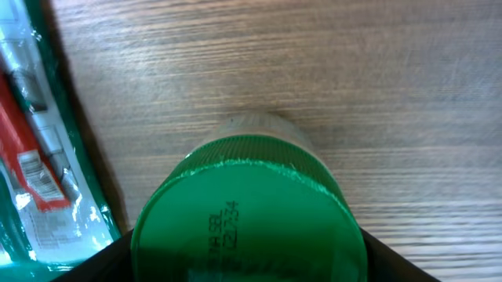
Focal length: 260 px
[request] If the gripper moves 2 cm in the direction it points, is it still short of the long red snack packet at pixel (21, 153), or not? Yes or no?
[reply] Yes.
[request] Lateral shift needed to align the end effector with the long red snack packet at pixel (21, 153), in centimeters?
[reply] 13 left
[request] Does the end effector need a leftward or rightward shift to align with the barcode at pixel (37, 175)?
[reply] left
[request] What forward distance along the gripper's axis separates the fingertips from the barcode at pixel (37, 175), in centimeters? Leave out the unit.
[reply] 5
